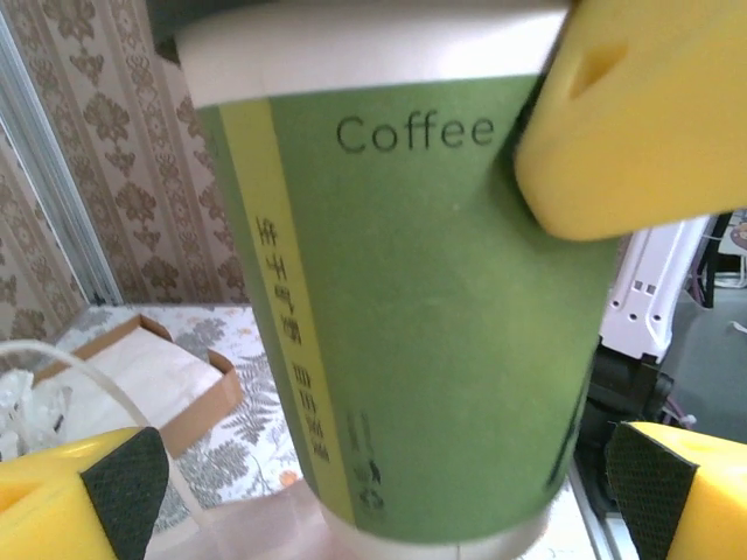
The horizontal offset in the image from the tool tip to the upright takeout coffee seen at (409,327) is 0.3 cm to the right.
